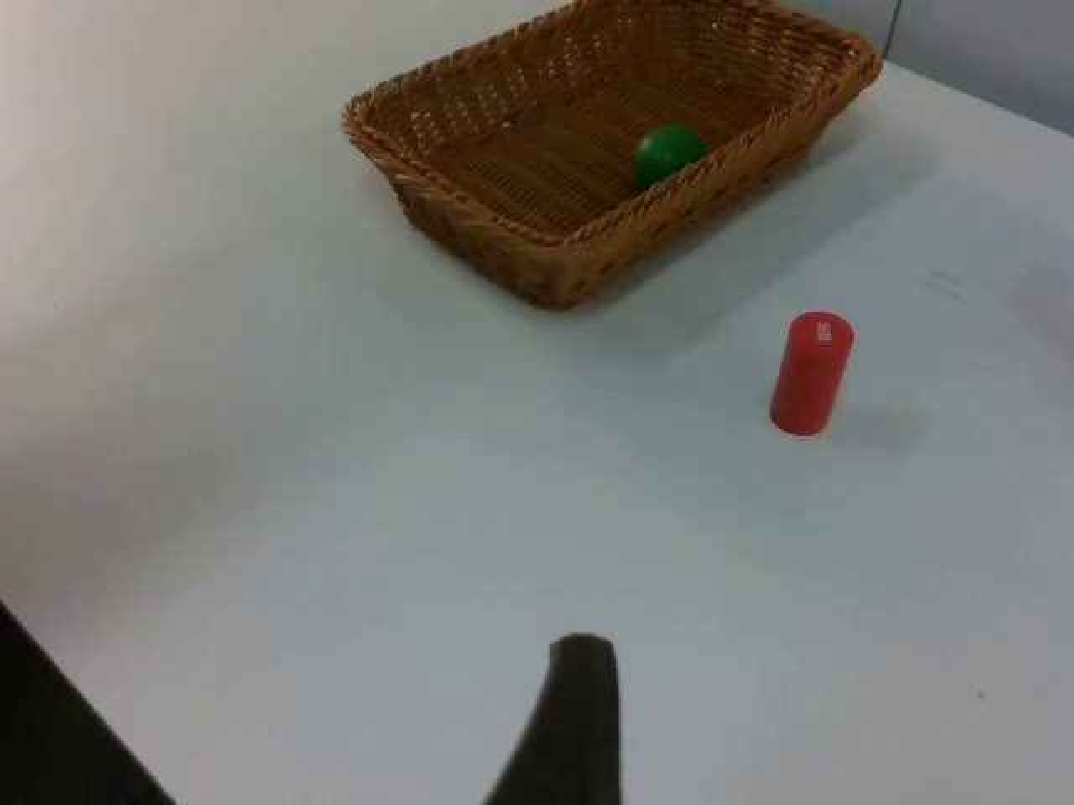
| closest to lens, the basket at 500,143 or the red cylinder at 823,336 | red cylinder |
